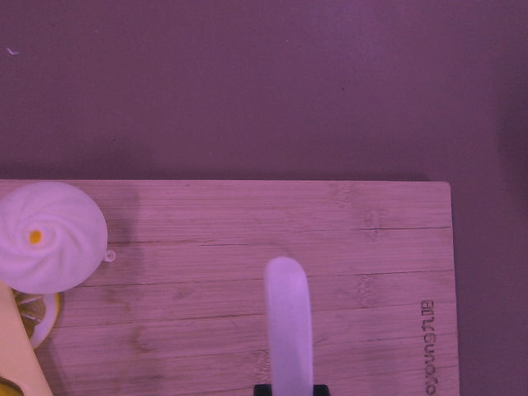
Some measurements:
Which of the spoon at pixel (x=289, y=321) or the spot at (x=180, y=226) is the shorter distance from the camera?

spoon at pixel (x=289, y=321)

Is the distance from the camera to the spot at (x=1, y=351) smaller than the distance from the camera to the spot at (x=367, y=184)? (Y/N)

Y

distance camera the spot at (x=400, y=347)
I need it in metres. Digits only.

0.263

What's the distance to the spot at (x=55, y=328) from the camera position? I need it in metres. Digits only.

0.219

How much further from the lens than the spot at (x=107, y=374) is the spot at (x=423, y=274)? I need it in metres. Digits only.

0.048

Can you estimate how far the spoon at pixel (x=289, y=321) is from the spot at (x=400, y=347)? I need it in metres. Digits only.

0.155

